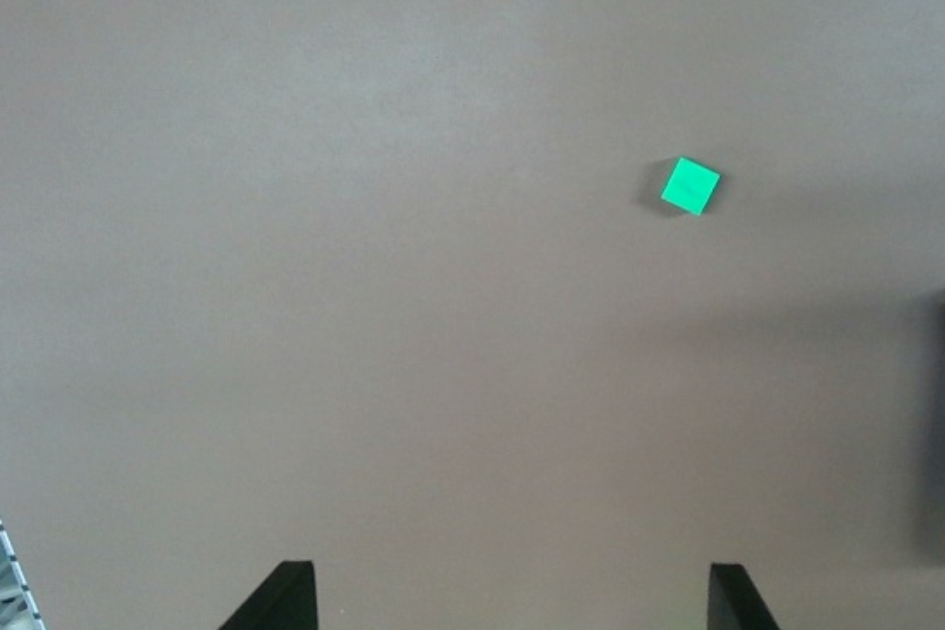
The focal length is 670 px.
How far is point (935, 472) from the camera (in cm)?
61.8
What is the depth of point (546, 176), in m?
0.571
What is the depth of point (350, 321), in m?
0.619
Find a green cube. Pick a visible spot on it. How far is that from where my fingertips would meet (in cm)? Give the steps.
Where the fingertips would meet: pixel (514, 607), depth ~ 16.4 cm
Green cube: pixel (691, 185), depth ~ 55.1 cm
Forward = object depth - fingertip depth = 55.1 - 16.4 = 38.7 cm
Right of the fingertips ~ 12.2 cm
Down from the fingertips ~ -20.3 cm
Straight-line distance = sqrt(forward**2 + right**2 + down**2) = sqrt(38.7**2 + 12.2**2 + (-20.3)**2) = 45.4 cm
